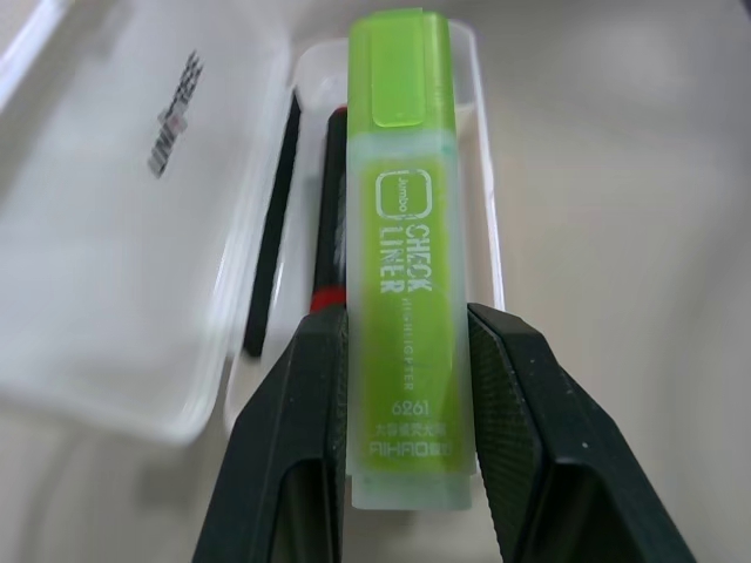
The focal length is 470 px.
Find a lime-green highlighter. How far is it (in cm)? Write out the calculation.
Location: (408, 264)
Opposite edges: (346, 260), (463, 259)
Apparent size = √((463 - 346)² + (260 - 259)²) = 117 px
Physical size ≈ 2.5 cm
Depth = focal length · physical size / apparent size = 470 · 2.5 / 117 = 10.0 cm
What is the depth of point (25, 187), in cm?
10.2
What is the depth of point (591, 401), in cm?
6.5
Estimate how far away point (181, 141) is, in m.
0.15
